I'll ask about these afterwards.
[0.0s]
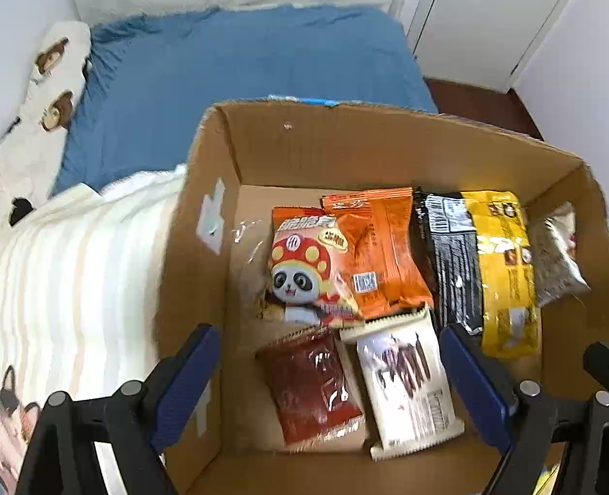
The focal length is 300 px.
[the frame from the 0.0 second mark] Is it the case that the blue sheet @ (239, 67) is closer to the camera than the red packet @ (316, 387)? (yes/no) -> no
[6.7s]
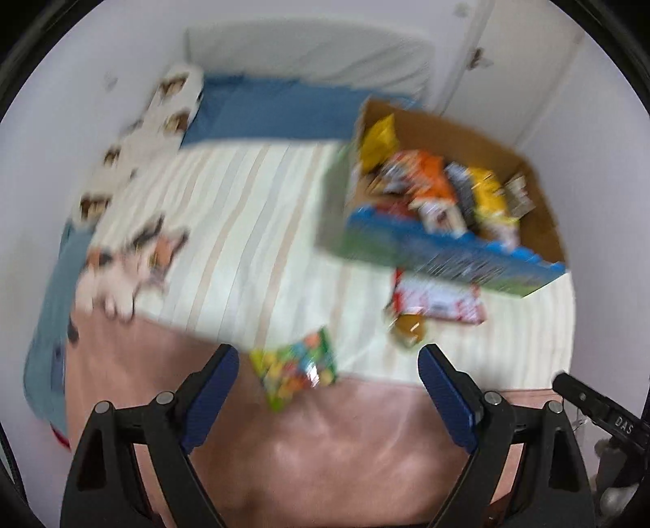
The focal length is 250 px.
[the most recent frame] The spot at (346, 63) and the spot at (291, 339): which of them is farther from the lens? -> the spot at (346, 63)
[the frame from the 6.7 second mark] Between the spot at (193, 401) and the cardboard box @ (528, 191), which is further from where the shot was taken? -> the cardboard box @ (528, 191)
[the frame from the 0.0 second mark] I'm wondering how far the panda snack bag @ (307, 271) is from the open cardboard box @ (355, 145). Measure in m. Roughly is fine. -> 0.10 m
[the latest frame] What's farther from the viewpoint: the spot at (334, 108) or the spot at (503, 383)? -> the spot at (334, 108)
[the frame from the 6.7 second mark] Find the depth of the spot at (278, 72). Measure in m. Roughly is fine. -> 1.11 m
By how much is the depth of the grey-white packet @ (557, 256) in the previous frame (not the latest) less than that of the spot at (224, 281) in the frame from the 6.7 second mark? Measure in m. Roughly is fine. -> 0.10 m
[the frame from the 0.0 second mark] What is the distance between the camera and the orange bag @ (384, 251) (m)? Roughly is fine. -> 0.22 m
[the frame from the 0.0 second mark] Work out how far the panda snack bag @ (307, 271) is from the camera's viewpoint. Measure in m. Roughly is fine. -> 0.20 m
